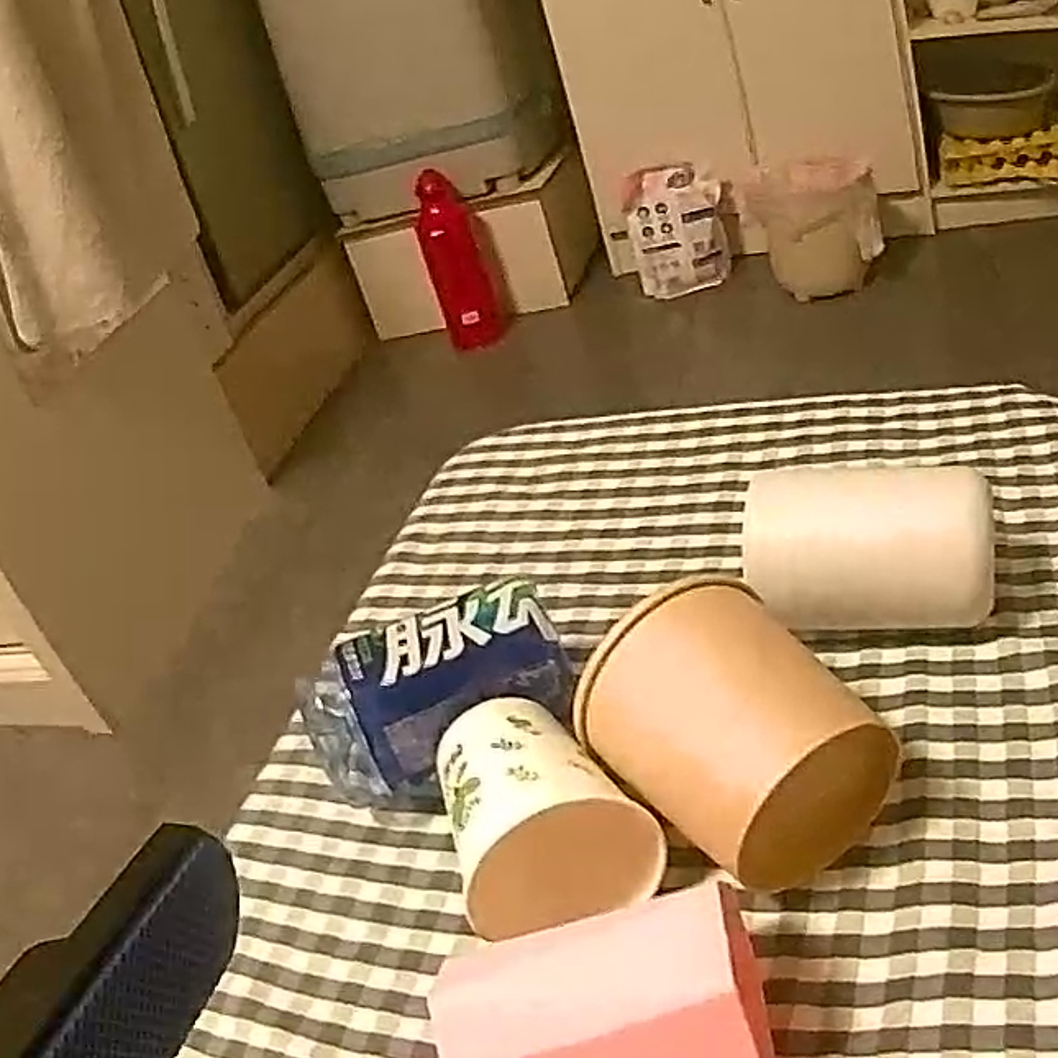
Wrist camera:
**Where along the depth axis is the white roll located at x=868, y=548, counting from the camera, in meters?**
Roughly 0.404 m.

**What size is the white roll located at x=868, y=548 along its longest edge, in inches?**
Roughly 4.1 in.

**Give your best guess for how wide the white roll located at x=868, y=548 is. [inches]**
Roughly 2.8 in.

